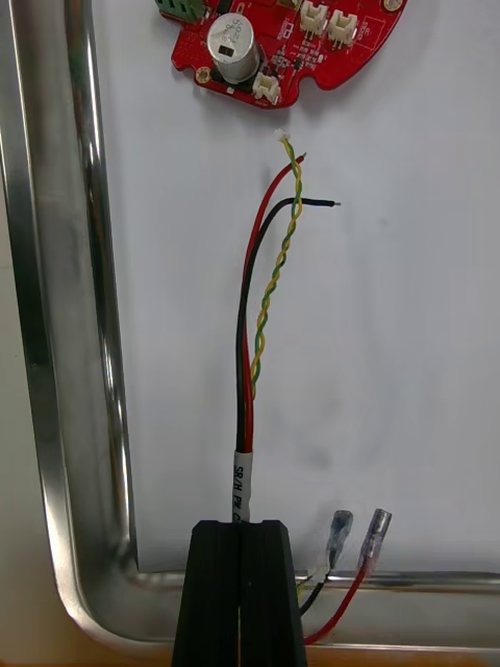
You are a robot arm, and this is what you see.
1. What depth does the camera see pixel (354, 21) at?
About 13.4 cm.
2. which one is more distant pixel (76, 655) or pixel (160, 637)
Pixel (76, 655).
3. How far into the scene is pixel (428, 248), counting from the camera?
About 16.4 cm.
4. Estimate depth: pixel (333, 301).
About 17.1 cm.
5. What depth does the camera see pixel (36, 436) at?
About 15.8 cm.
6. camera to pixel (340, 389) distance pls
About 17.7 cm.
7. how far away is pixel (36, 436) from pixel (428, 248)
About 17.1 cm.
